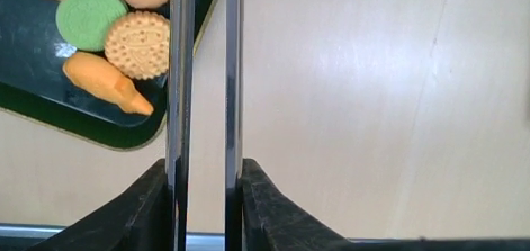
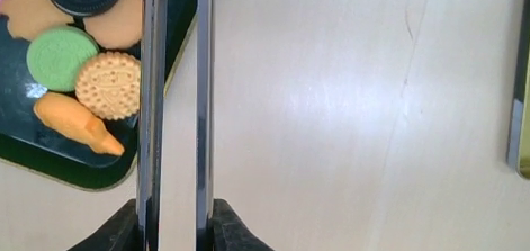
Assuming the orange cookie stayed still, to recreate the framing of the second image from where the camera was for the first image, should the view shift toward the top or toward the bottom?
Toward the top

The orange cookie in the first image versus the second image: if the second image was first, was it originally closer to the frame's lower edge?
Yes

